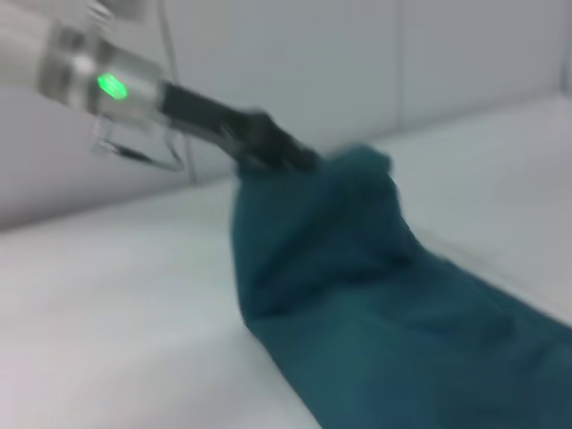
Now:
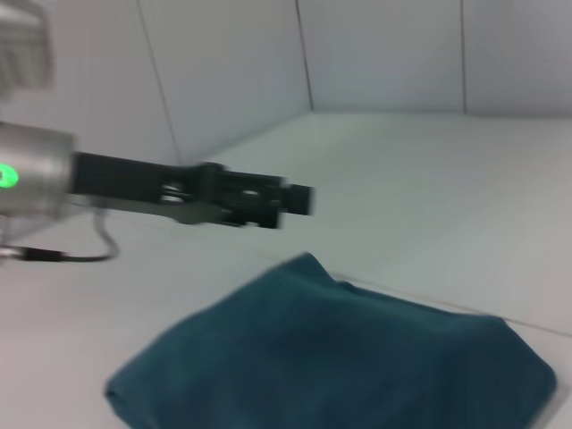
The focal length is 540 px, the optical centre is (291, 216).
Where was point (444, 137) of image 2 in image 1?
out of view
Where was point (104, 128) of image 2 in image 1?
[340, 90]
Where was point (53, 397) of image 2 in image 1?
[254, 383]
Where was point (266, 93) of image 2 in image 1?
[521, 80]
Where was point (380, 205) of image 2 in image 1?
out of view
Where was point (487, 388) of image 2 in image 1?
out of view
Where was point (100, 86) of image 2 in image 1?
[349, 44]
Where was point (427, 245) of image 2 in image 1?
out of view
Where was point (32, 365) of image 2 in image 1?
[237, 335]
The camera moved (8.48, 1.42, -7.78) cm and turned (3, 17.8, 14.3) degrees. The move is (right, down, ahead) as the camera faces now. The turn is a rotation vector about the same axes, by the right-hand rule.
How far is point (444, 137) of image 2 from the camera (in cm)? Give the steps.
Match in image 1: out of view, so can't triangulate
Estimated depth ≈ 94.3 cm
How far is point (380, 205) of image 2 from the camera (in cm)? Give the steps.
Match in image 1: out of view, so can't triangulate
Estimated depth ≈ 71.9 cm
